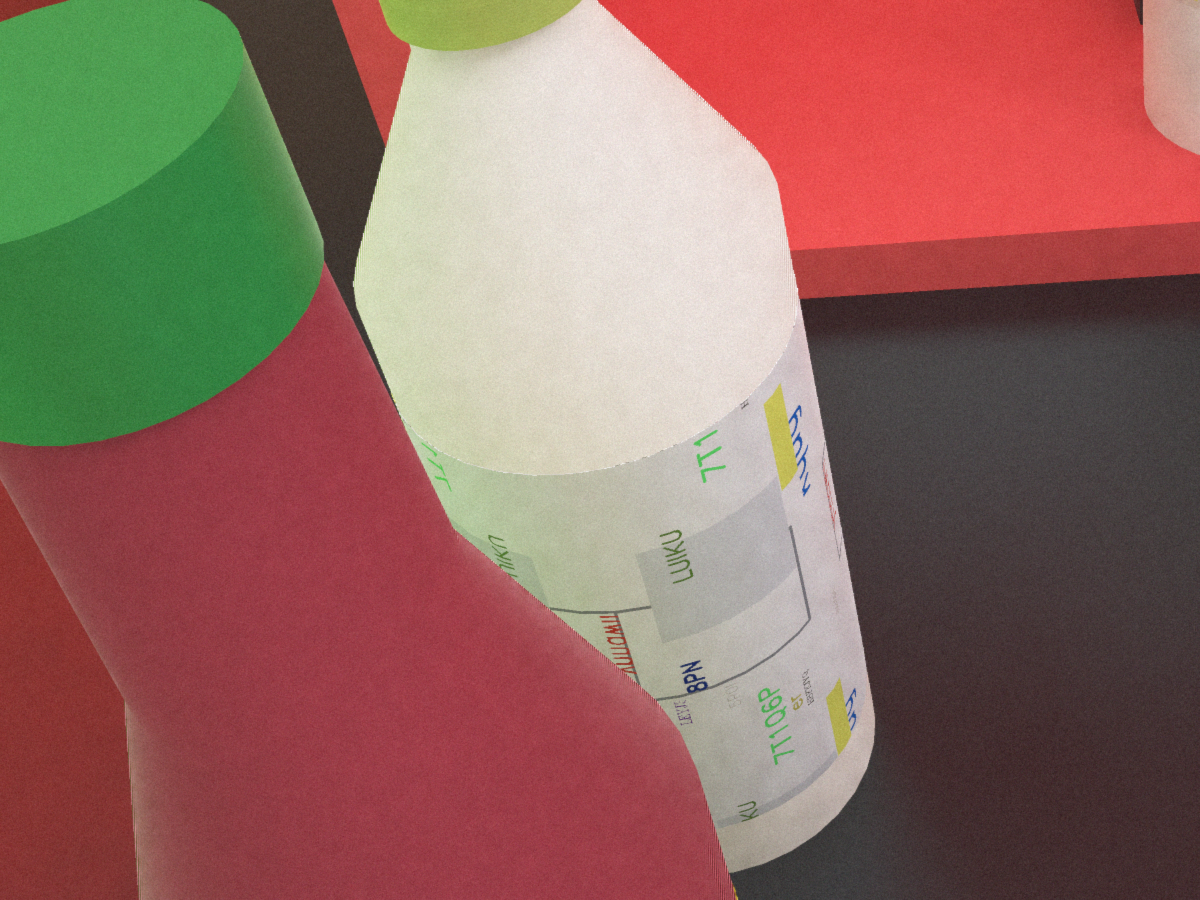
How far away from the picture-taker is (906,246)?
43.1 cm

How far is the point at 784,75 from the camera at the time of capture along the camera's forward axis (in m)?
0.491

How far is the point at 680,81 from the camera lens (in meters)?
0.261

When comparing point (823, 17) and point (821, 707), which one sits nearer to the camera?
point (821, 707)

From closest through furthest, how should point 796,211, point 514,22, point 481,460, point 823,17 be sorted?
point 514,22 → point 481,460 → point 796,211 → point 823,17

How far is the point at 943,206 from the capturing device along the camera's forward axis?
43.6cm

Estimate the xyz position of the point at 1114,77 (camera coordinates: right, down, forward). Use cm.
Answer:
(13.2, -9.5, 45.8)

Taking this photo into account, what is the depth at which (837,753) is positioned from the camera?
33.0 cm

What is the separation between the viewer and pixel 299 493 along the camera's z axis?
132 mm

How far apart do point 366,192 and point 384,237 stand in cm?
27.1

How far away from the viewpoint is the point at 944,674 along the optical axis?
35.7cm

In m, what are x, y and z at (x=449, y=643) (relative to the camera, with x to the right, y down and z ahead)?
(-0.013, 0.016, 0.151)

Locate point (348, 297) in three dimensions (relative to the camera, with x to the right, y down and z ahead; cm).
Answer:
(-6.9, -4.2, 48.9)

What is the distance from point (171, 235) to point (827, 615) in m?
0.210

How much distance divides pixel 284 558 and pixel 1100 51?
1.260 ft

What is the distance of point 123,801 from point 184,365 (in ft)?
3.900

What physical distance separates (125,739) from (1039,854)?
1055mm

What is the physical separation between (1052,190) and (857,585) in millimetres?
119

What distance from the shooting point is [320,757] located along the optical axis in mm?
147

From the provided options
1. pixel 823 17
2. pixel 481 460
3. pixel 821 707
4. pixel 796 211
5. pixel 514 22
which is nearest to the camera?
pixel 514 22

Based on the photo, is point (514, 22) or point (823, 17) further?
point (823, 17)

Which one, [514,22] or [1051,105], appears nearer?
[514,22]

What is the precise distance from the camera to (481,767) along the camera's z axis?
0.154m
